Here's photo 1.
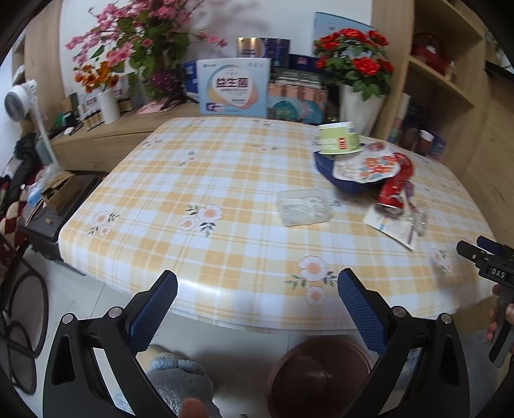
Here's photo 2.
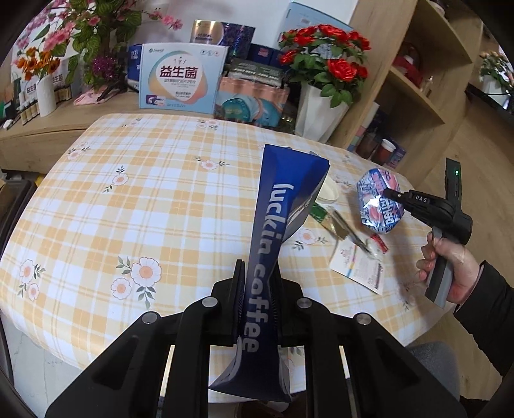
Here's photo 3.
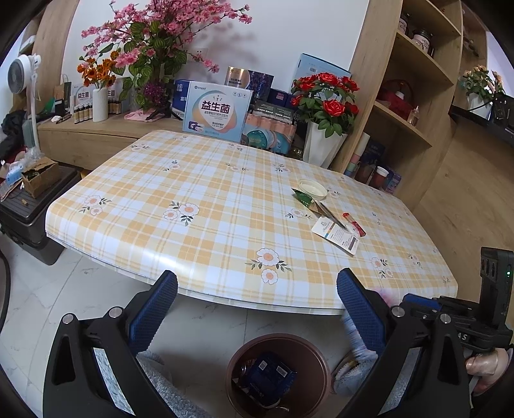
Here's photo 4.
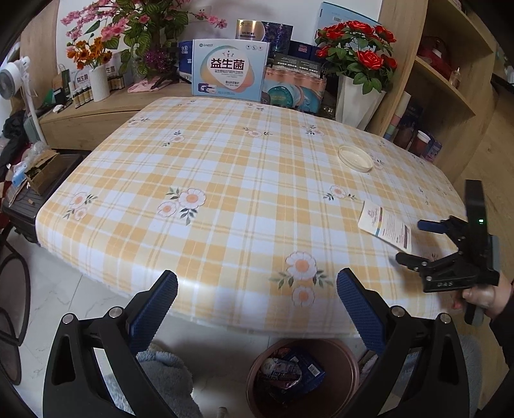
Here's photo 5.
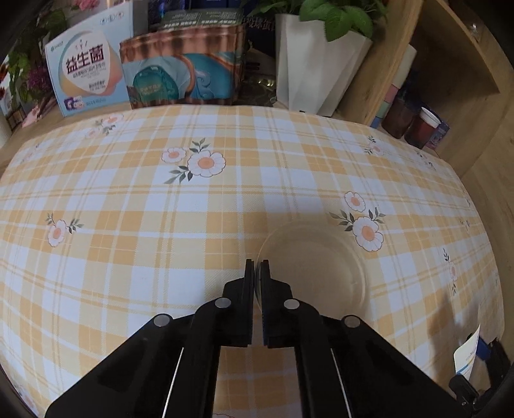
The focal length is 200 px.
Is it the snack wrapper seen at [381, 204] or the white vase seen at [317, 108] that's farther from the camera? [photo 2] the white vase
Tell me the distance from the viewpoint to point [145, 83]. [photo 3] 745 millimeters
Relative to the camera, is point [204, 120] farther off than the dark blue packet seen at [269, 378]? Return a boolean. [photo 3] true
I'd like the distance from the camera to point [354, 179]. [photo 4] 354 millimeters
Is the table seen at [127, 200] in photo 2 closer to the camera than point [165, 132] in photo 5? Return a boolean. false
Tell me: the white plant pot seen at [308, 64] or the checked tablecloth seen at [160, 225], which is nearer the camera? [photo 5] the checked tablecloth
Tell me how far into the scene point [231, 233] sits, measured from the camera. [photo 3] 343 millimeters
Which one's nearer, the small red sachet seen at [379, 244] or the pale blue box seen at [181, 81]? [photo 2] the small red sachet
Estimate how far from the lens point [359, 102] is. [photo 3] 655 millimeters
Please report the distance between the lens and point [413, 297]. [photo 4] 204 millimeters
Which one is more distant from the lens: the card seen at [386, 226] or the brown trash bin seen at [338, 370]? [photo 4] the brown trash bin
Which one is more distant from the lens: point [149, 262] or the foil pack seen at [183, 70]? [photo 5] the foil pack seen at [183, 70]
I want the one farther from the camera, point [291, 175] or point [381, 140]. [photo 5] point [381, 140]
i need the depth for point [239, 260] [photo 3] 301 millimeters
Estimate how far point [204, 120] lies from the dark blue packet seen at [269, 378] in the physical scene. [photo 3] 963 millimeters
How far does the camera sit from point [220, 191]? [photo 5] 171 millimeters
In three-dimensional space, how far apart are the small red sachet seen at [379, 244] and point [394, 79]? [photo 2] 614 millimeters
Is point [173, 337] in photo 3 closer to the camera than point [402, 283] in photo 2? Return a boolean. false
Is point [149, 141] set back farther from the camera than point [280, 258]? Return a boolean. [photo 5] true
